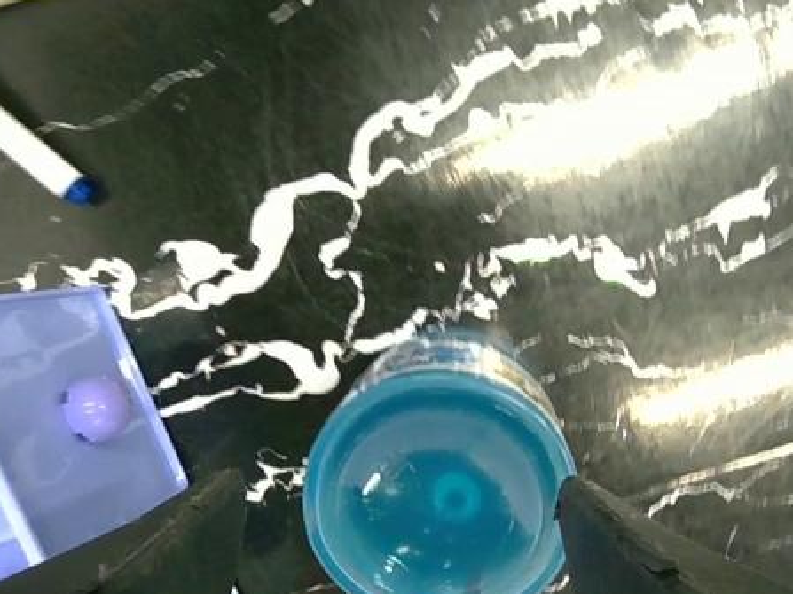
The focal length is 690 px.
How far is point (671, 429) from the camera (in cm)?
22.2
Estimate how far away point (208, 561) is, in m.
0.123
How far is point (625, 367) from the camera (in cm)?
21.8
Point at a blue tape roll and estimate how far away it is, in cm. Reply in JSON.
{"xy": [437, 500], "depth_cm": 16.0}
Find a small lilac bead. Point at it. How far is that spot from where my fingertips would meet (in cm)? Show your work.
Where the fingertips would meet: pixel (403, 490), depth ≈ 14.9 cm
Small lilac bead: pixel (91, 406), depth ≈ 19.2 cm
Forward = object depth − fingertip depth = 19.2 − 14.9 = 4.3 cm
Right of the fingertips ≈ -8.8 cm
Down from the fingertips ≈ -1.7 cm
Straight-line distance = √(forward² + right² + down²) = √(4.3² + (-8.8)² + (-1.7)²) = 9.9 cm
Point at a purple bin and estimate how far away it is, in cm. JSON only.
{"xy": [11, 376], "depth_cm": 17.5}
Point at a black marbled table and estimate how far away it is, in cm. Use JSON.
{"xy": [694, 234], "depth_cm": 20.6}
